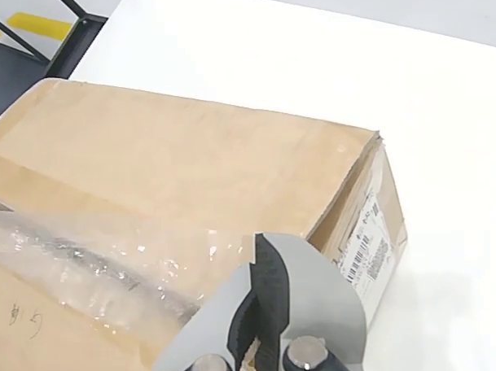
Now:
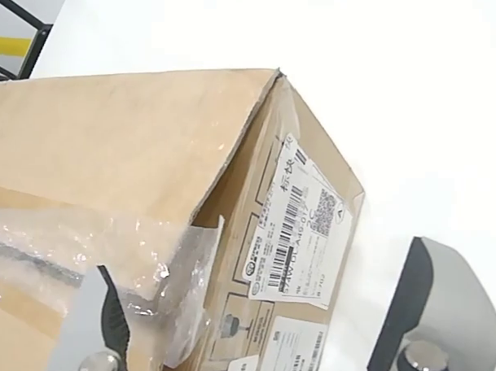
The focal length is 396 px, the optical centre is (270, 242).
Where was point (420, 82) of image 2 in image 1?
[473, 143]
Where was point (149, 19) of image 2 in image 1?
[207, 33]
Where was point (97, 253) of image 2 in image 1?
[181, 271]
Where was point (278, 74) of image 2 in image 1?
[377, 136]
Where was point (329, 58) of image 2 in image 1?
[386, 103]
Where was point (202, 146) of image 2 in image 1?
[299, 191]
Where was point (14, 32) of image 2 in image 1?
[50, 13]
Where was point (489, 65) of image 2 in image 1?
out of view
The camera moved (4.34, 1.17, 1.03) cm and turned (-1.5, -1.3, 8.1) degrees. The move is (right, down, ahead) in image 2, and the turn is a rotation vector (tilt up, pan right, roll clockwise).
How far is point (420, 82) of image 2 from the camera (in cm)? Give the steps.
Same point in image 1: (473, 143)
Lens distortion: too large to triangulate
Depth by eye ≈ 30.5 cm
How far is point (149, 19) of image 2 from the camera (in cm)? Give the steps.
Same point in image 1: (207, 33)
Lens distortion: too large to triangulate
Depth by eye ≈ 48.0 cm
